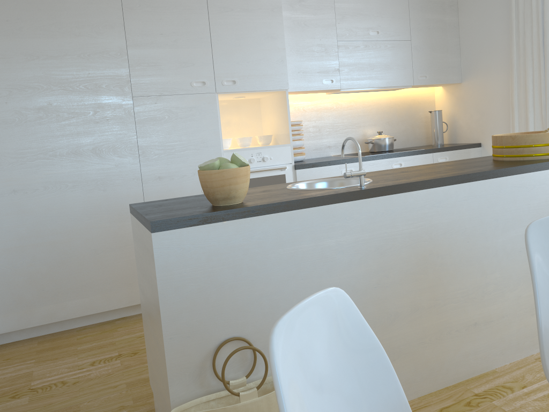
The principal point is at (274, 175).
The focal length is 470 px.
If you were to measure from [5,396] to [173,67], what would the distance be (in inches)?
87.5

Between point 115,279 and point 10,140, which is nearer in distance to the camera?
point 10,140

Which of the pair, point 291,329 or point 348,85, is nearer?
point 291,329

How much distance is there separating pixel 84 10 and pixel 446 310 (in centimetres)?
283

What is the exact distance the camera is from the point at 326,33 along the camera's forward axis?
408 centimetres

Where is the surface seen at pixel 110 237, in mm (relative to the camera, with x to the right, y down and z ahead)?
(-1129, 425, 3259)

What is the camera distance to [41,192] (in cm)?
308

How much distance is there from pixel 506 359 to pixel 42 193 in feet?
9.35

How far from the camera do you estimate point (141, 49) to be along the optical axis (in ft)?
10.8

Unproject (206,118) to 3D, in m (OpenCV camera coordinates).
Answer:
(-0.50, -0.42, 3.49)

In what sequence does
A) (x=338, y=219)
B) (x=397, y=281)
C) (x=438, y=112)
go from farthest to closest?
1. (x=438, y=112)
2. (x=397, y=281)
3. (x=338, y=219)

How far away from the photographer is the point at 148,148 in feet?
10.9

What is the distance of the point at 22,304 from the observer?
3.06 metres

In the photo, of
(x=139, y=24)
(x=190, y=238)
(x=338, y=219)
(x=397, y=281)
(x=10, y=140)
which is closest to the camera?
(x=190, y=238)

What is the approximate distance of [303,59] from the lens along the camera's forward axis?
401 centimetres

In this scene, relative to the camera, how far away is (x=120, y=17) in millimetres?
3224

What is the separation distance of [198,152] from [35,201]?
1.12 metres

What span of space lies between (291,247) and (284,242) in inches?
1.4

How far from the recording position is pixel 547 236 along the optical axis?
4.43 ft

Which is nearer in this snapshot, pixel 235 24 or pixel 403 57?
pixel 235 24

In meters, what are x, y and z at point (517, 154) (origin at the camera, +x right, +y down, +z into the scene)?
(1.30, -0.11, 2.55)

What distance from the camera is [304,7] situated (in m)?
3.99

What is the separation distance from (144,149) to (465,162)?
2.09 m
